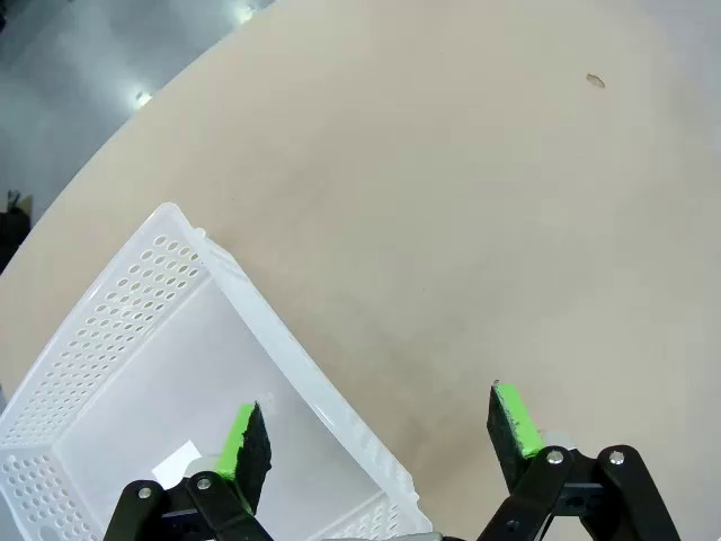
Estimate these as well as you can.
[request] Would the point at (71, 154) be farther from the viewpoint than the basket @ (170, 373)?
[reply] yes
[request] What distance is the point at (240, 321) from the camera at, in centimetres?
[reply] 26.1
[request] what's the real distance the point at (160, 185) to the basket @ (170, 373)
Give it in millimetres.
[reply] 142
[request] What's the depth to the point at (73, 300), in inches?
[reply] 11.4
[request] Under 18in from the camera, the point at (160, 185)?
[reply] yes
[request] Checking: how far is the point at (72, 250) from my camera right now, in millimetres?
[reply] 294
